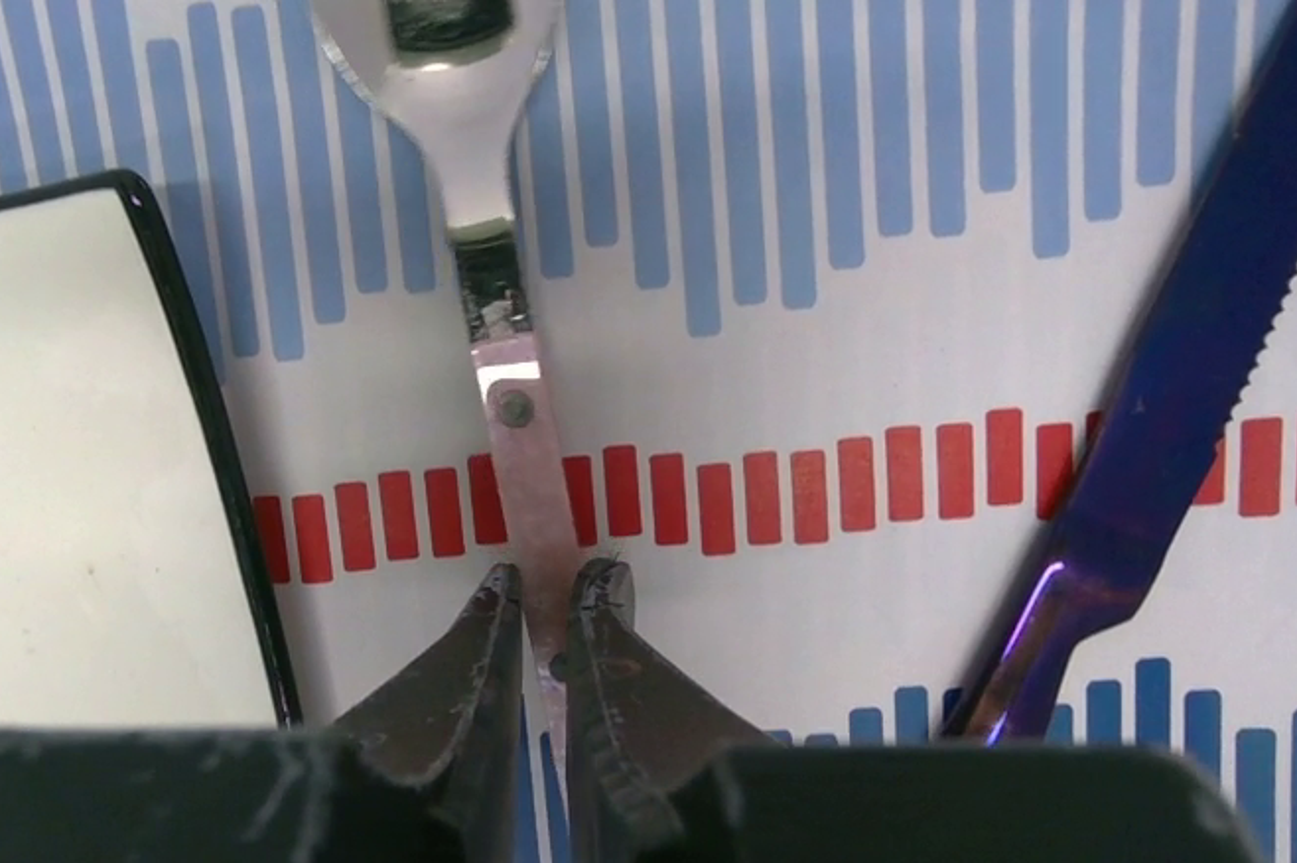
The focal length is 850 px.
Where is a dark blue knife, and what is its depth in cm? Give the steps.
Pixel: (1209, 316)
Endpoints: (1128, 350), (1236, 402)
Span in pixels = √((1236 - 1128)² + (402 - 350)²) = 120 px
Actual span ≈ 1.9 cm
Distance from the camera = focal length × actual span / span in pixels = 850 × 1.9 / 120 = 13.5 cm
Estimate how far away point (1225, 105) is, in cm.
13.4
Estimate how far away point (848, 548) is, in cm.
15.0
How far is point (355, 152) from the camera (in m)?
0.148
